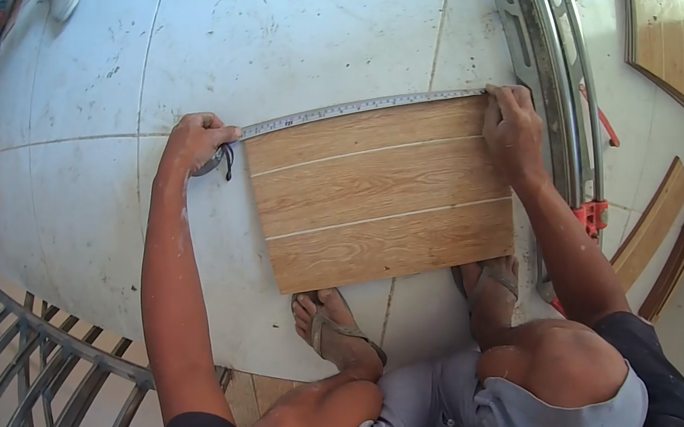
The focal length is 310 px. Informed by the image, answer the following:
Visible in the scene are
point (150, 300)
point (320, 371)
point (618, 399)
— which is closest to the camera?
point (618, 399)

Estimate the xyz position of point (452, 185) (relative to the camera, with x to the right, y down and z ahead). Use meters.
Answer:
(0.168, -0.045, 0.450)

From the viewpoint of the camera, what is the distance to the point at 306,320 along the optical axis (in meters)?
0.52

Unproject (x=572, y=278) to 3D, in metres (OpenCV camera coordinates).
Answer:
(0.286, 0.078, 0.301)

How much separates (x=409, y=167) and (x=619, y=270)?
21.64 inches

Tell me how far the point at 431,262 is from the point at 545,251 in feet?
0.60

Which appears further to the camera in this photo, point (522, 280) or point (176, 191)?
point (522, 280)

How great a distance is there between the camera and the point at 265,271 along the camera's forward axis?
1.757ft

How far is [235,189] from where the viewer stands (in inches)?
19.57

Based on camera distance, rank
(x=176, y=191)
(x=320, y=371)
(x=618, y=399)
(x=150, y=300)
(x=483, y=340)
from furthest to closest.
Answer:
(x=320, y=371)
(x=483, y=340)
(x=176, y=191)
(x=150, y=300)
(x=618, y=399)

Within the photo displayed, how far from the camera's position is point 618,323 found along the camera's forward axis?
217 mm

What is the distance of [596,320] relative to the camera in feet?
0.83

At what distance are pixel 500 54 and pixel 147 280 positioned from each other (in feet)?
1.92

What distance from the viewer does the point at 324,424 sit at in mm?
207

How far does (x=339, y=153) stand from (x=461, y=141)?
18.5 centimetres

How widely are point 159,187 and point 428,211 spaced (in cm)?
38.6

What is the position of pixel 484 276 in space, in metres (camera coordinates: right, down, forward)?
(0.238, 0.105, 0.472)

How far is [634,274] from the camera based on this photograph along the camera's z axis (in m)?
0.48

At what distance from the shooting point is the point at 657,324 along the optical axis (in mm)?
481

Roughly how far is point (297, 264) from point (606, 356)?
0.44 m

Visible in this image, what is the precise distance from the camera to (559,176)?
16.83 inches

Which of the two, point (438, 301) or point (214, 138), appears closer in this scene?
point (214, 138)

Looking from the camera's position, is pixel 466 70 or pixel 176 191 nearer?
pixel 176 191
